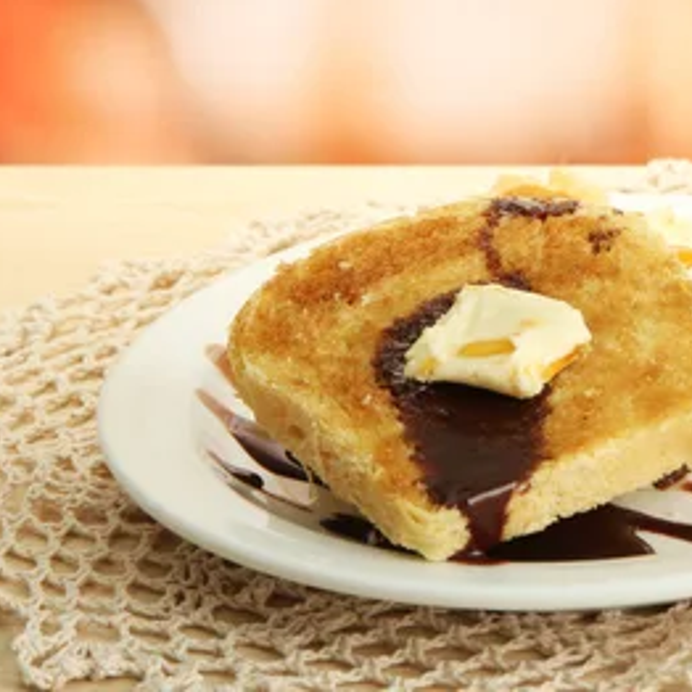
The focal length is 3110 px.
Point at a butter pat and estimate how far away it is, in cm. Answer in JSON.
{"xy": [500, 342], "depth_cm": 61.8}
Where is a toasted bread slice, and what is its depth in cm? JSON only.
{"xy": [503, 445], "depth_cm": 60.6}
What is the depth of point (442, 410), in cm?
61.4
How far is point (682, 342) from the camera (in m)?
0.636
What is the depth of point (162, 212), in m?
0.818
